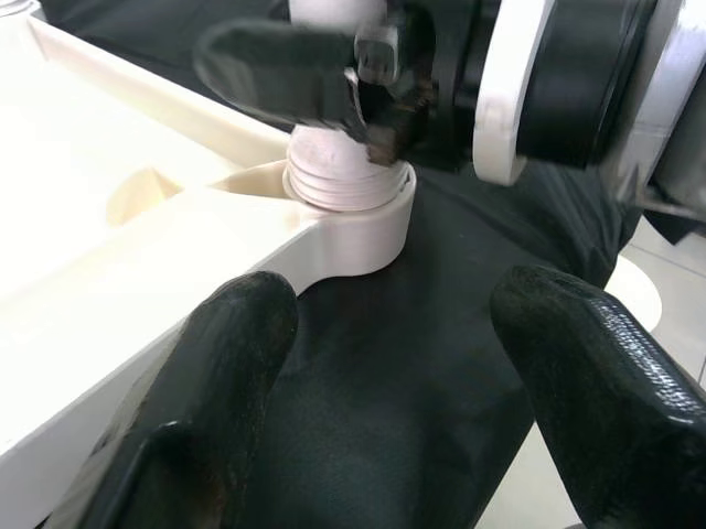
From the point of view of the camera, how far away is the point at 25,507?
10.3 centimetres

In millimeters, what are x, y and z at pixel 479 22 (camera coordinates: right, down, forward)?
(26, -53, 97)

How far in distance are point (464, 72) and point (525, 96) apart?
0.015 meters

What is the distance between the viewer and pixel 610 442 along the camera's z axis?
0.062 meters

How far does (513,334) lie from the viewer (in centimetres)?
9.1

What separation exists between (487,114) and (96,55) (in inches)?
9.09

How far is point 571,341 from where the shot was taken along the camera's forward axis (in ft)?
0.232

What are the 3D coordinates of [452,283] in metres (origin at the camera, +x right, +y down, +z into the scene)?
(0.039, 0.008, 0.185)

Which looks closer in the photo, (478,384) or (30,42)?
(478,384)

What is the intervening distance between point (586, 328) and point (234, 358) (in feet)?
0.178

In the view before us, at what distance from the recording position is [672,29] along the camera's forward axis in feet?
0.270

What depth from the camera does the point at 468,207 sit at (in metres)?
0.214

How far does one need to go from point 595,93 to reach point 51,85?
0.273m

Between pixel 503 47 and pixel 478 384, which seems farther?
pixel 478 384

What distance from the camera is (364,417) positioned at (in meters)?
0.143

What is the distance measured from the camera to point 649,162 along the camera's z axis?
0.096 m

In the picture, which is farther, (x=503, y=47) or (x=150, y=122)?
(x=150, y=122)

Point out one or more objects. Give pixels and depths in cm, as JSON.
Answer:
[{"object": "round corner socket", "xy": [364, 220], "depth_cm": 16.3}, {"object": "threaded collar", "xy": [337, 175], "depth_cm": 15.2}]
